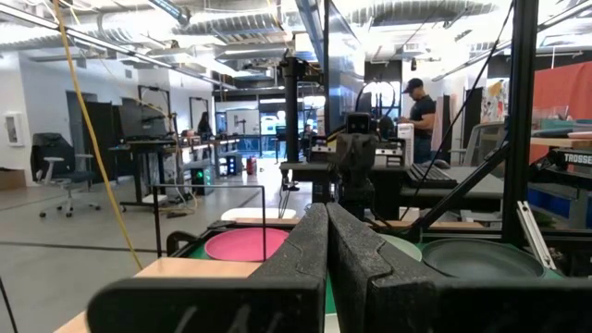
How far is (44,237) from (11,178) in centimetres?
301.7

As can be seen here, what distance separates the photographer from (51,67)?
5.14 metres

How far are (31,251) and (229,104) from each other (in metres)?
3.48

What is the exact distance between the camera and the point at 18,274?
2.29 m

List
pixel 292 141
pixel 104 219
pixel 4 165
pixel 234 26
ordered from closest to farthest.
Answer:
1. pixel 292 141
2. pixel 104 219
3. pixel 234 26
4. pixel 4 165

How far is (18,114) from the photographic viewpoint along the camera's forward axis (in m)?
4.96

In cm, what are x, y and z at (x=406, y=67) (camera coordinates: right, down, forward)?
(196.1, -185.4, 540.4)

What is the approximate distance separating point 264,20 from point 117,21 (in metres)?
2.03

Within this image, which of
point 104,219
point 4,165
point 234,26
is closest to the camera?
point 104,219

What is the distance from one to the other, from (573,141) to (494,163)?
1.76 m

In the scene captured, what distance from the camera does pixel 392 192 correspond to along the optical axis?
0.99 m

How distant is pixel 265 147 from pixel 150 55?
2.47 meters

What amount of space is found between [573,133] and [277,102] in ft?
13.57

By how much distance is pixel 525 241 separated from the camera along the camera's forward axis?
2.156 ft

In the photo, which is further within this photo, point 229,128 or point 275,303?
point 229,128

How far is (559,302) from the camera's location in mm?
34

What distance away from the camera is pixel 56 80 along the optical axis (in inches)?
204.32

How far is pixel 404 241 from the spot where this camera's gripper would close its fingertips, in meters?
0.60

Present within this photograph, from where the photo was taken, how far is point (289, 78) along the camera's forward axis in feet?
3.70

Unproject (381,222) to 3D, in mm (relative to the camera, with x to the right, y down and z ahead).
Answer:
(220, 141, 792)

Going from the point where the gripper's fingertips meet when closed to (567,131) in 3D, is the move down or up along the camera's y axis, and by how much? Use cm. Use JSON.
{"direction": "up", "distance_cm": 27.6}

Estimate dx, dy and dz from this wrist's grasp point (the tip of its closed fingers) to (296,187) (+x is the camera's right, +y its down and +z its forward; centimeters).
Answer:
(-1.8, 5.1, 105.8)

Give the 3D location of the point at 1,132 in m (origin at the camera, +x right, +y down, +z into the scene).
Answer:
(-4.969, -0.611, 4.957)

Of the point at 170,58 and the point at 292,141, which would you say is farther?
the point at 170,58

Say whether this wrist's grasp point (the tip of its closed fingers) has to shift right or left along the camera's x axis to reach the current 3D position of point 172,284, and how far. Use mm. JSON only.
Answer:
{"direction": "left", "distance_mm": 25}

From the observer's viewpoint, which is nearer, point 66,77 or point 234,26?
point 234,26

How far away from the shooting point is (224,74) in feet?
17.83
